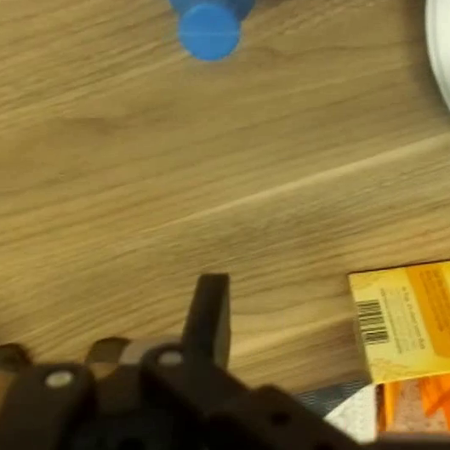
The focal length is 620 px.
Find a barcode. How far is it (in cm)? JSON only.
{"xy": [370, 314], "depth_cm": 34.3}
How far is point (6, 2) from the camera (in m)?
0.269
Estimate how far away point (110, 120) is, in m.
0.305
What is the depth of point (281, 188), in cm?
33.4
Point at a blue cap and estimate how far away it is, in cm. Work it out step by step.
Position in the image: (207, 20)
Endpoints: (179, 31), (239, 31)
Span in pixels = 239 - 179 = 60 px
True span: about 1.6 cm
Depth = focal length * true span / span in pixels = 620 * 1.6 / 60 = 16.5 cm
